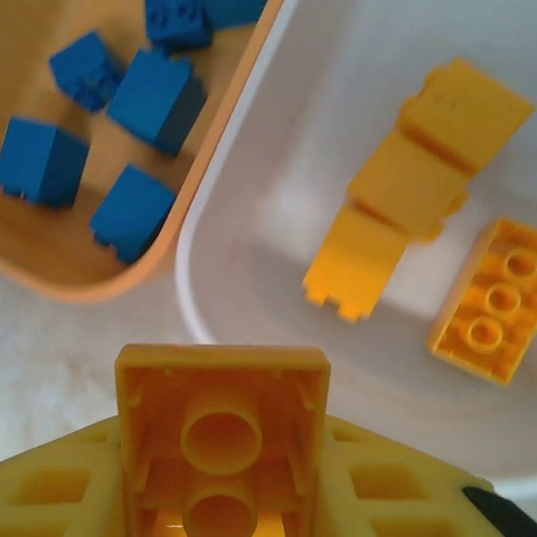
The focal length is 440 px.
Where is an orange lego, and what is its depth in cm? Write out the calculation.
Position in the image: (491, 316)
Edge pixels: (464, 368), (535, 231)
Size in pixels = √((535 − 464)² + (368 − 231)²) = 154 px
Real size ≈ 6.3 cm
Distance from the camera = focal length × real size / size in pixels = 440 × 6.3 / 154 = 18.0 cm
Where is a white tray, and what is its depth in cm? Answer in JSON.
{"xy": [340, 64], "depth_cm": 22.2}
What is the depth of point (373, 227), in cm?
18.6
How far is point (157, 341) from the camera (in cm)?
24.5
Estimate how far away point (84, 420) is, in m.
0.254
